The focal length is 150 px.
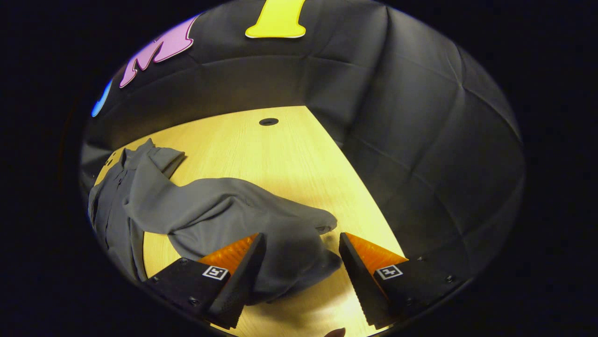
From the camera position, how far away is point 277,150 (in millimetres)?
265

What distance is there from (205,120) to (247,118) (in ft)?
0.51

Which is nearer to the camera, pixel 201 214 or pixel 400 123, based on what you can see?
pixel 201 214

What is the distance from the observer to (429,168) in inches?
10.57

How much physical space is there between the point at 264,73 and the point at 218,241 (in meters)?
0.44

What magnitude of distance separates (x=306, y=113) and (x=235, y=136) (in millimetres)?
221

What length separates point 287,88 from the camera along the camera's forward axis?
0.39 metres

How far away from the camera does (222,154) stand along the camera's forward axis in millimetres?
254

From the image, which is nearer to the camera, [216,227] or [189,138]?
[216,227]

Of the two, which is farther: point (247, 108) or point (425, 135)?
point (247, 108)

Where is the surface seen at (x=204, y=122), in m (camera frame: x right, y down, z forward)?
(-0.302, -0.179, 0.380)

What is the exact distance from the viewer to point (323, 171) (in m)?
0.23

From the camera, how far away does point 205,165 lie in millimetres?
229

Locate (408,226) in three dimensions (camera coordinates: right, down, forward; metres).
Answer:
(0.328, 0.184, 0.337)

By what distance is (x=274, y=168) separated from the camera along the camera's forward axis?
8.95 inches

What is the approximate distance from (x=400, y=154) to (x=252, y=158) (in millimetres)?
360

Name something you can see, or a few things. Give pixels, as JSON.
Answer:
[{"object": "shirt", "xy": [117, 201]}]

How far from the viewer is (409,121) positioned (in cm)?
28.1
